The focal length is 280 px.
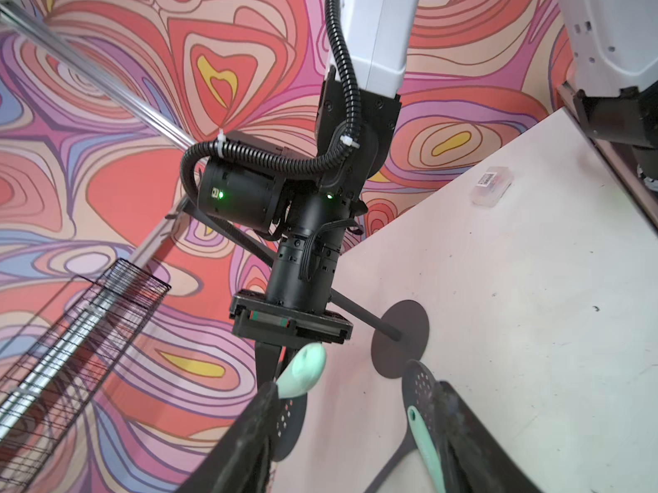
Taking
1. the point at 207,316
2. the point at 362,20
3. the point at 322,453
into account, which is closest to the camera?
the point at 362,20

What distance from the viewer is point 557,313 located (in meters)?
0.318

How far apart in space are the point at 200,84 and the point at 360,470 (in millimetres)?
836

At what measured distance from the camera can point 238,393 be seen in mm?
677

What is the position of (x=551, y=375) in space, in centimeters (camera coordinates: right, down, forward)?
(25.1, 13.6, 29.3)

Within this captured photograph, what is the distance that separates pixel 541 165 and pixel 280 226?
463mm

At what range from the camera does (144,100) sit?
0.791m

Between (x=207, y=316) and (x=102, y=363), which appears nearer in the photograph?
(x=102, y=363)

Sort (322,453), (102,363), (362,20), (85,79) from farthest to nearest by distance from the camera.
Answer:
(85,79) > (102,363) > (322,453) > (362,20)

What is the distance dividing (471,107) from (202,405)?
2.742ft

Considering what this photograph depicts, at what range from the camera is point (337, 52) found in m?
0.199

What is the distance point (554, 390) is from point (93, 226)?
858mm

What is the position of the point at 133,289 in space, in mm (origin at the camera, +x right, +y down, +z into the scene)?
(-408, 83, 629)

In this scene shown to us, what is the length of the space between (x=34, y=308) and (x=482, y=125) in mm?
941

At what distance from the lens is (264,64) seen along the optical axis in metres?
0.629

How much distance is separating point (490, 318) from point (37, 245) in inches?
32.46

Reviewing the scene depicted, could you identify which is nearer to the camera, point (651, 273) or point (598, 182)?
point (651, 273)

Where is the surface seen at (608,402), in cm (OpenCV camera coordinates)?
(26.9, 14.1, 24.5)

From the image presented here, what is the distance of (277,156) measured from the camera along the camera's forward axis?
0.726 feet

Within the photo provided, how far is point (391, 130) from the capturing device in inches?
8.63

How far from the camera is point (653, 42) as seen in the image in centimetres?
20.1

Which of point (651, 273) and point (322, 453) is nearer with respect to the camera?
point (651, 273)

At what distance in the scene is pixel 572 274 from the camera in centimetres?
32.4
